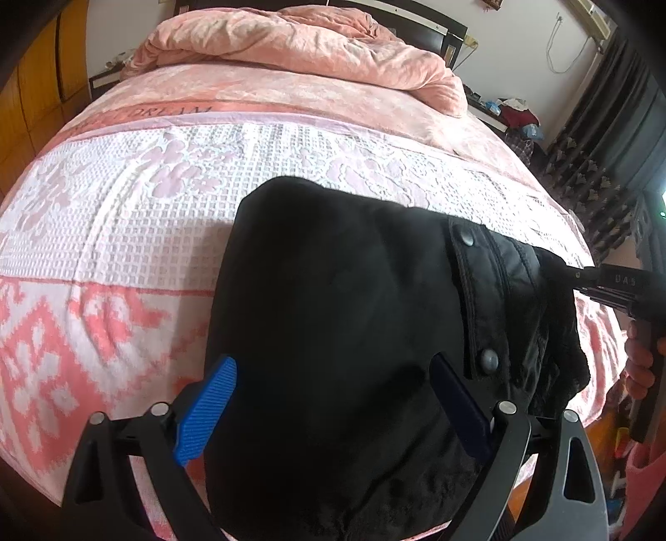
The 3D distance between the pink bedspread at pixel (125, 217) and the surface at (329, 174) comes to 10 in.
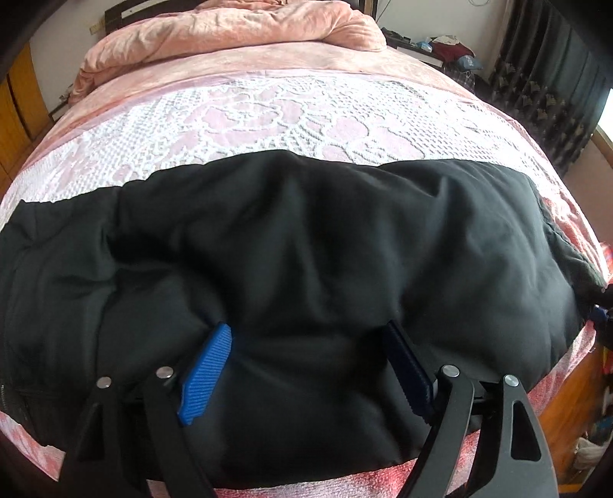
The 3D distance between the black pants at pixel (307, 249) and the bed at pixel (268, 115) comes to 8 in.
